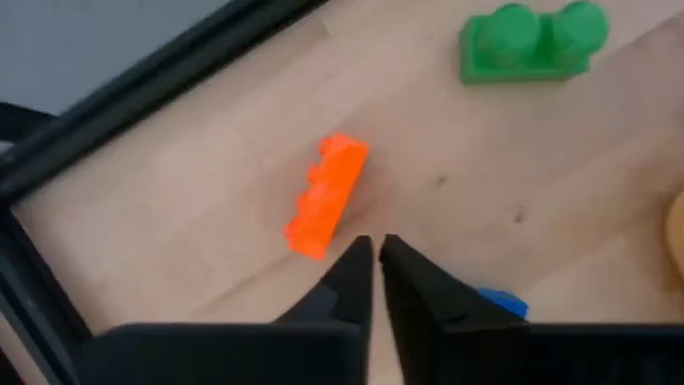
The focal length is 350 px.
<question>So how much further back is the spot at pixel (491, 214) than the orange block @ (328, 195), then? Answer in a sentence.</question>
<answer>The spot at pixel (491, 214) is farther from the camera than the orange block @ (328, 195) by 2.9 centimeters.</answer>
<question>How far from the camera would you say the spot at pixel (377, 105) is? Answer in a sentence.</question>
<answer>Measured from the camera, the spot at pixel (377, 105) is 20.7 centimeters away.</answer>
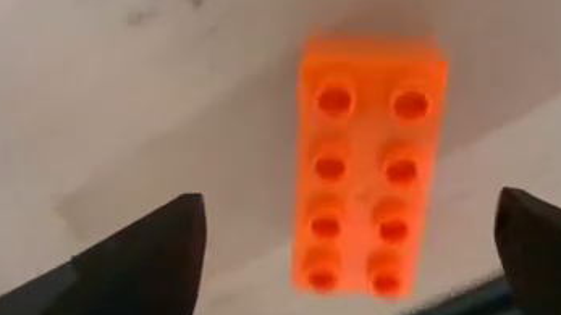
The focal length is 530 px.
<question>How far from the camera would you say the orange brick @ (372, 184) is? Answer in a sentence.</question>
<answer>Measured from the camera, the orange brick @ (372, 184) is 14.0 centimeters away.</answer>
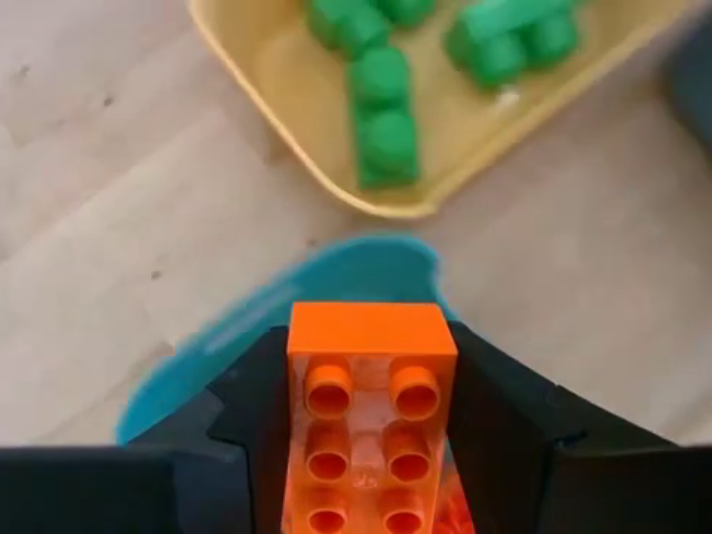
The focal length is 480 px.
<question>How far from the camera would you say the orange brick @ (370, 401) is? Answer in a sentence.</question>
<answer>Measured from the camera, the orange brick @ (370, 401) is 9.0 centimeters away.</answer>
